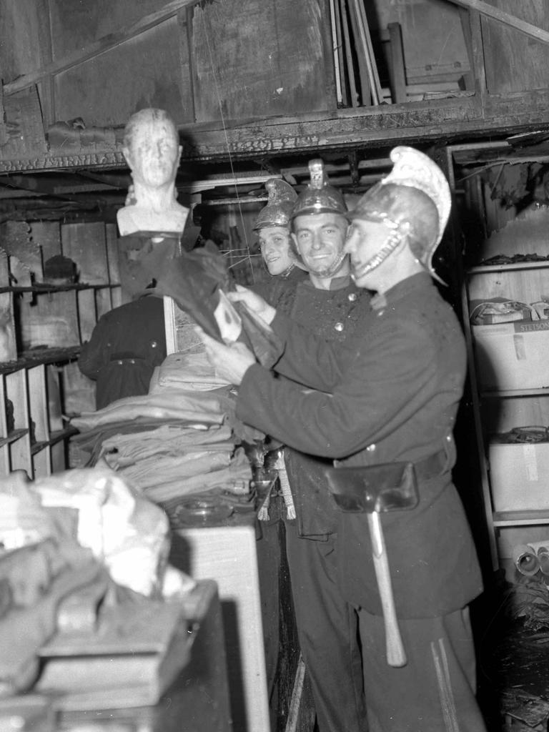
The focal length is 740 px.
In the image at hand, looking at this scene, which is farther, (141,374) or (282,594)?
(141,374)

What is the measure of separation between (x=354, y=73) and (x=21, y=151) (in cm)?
181

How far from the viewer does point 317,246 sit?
2957 mm

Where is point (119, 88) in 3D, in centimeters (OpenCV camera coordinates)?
(-79, -141, 379)

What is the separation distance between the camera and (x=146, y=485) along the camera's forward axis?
2.20 metres

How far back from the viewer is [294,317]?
297 cm

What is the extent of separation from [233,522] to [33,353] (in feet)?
14.1

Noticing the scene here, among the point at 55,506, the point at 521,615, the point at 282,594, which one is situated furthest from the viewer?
the point at 521,615

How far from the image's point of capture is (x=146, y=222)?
2.04 m

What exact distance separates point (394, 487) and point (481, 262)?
3274mm

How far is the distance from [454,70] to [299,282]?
3491mm

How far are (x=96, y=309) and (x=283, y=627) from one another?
17.0ft

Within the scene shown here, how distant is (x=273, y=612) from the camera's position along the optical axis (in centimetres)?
246

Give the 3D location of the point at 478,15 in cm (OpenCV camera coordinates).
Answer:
(100, -172, 365)

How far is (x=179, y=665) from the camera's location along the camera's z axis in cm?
103

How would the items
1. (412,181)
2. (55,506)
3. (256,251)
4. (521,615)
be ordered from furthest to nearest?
(256,251), (521,615), (412,181), (55,506)

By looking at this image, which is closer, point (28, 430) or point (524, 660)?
point (524, 660)

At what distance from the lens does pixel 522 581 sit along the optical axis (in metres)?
4.71

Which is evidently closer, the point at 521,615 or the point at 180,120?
the point at 180,120

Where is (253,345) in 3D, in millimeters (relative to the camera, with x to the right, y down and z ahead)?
(-60, -58, 2104)

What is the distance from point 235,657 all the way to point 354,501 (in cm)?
52

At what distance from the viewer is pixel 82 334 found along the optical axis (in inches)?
280

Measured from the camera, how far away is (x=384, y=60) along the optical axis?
5855mm
